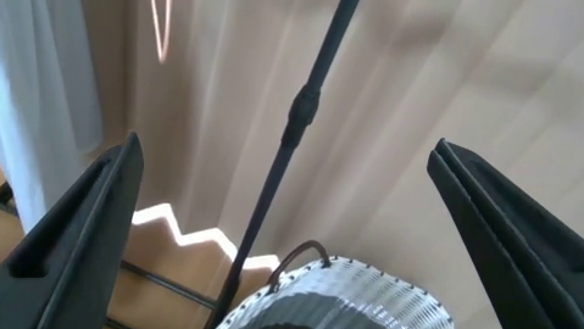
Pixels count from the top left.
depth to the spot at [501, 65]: 27.2 inches
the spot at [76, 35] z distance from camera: 29.3 inches
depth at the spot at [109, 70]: 36.0 inches
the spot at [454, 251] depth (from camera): 39.5 inches
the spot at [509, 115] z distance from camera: 29.4 inches
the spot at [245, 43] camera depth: 30.3 inches
